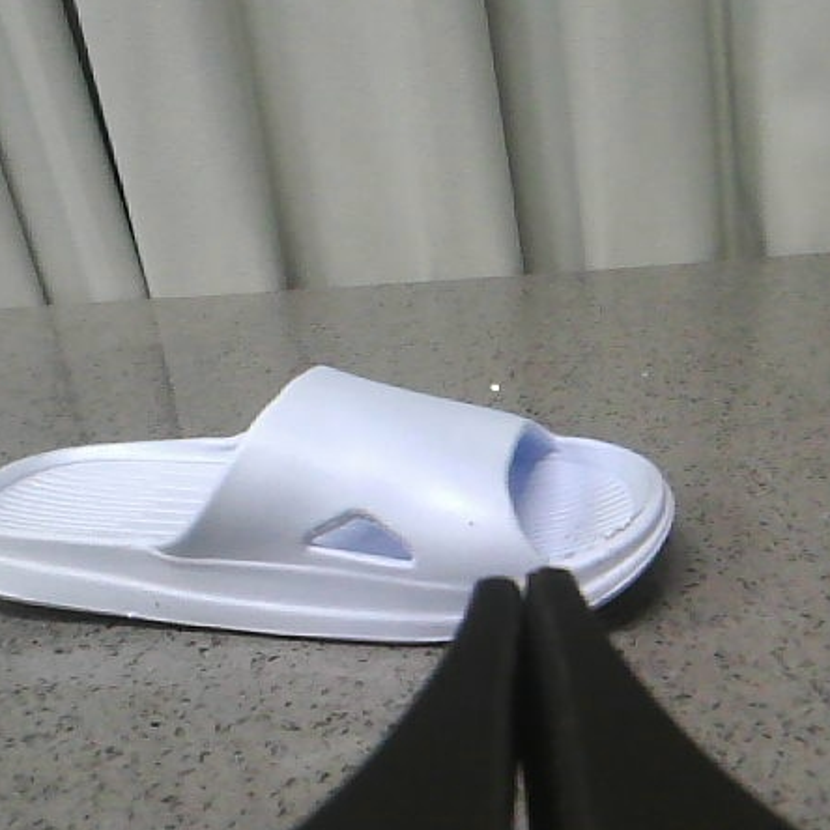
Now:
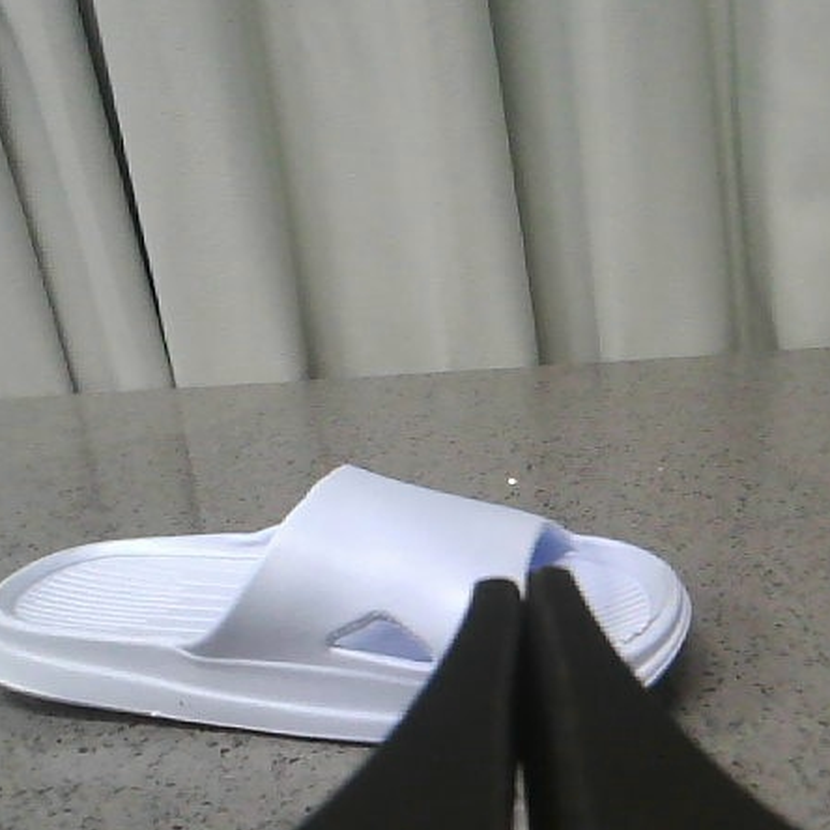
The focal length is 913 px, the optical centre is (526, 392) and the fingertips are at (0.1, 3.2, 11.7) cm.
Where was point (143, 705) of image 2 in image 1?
[118, 606]
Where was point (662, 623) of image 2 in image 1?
[645, 519]
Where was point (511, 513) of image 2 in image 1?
[492, 414]
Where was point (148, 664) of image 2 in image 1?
[122, 565]
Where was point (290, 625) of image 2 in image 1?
[265, 525]
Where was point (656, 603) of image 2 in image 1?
[639, 500]
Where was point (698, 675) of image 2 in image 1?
[681, 572]
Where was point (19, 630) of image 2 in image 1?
out of view
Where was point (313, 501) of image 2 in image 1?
[284, 402]
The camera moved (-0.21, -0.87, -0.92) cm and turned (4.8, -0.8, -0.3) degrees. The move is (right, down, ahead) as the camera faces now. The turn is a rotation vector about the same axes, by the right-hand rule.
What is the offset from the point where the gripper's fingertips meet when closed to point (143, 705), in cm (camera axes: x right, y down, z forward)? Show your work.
Same point in image 1: (118, 606)
Lens distortion: small
Corrected for the turn = (118, 606) rotated by (-4.8, 0.8, 0.3) degrees = (123, 685)
Shift in x = 123 - 143 = -20 px
Pixels from centre = 123 - 526 = -403 px
Depth = (focal length · move right - pixels from centre · move ahead) / shift = (913 · (-0.21) - (-403) · (-0.92)) / (-20) = (-191.73 - 370.76) / (-20) = -562.49 / (-20) = 28.1 cm
Right of the camera ≈ -11.7 cm
Down from the camera ≈ 9.5 cm
Offset = (right, down, depth) - fingertips = (-11.7, 9.5, 28.1) - (0.1, 3.2, 11.7) = (-11.8, 6.3, 16.4) cm
Between the fingers? no
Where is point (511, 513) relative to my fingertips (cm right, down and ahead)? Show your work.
Same point in image 1: (492, 414)
Lens distortion: small
Corrected for the turn = (492, 414) rotated by (-4.8, 0.8, 0.3) degrees = (504, 491)
Shift in y = 491 - 513 = -22 px
Pixels from centre = 491 - 392 = 99 px
Depth = (focal length · move down - pixels from centre · move ahead) / shift = (913 · (-0.87) - 99 · (-0.92)) / (-22) = (-794.31 - (-91.08)) / (-22) = -703.23 / (-22) = 32.0 cm
Right of the camera = (x - centre x) · depth / focal length = (511 - 526) · 32.0 / 913 = -0.5 cm
Down from the camera = (y - centre y) · depth / focal length = (513 - 392) · 32.0 / 913 = 4.2 cm
Offset = (right, down, depth) - fingertips = (-0.5, 4.2, 32.0) - (0.1, 3.2, 11.7) = (-0.6, 1.0, 20.3) cm
Between the fingers? no
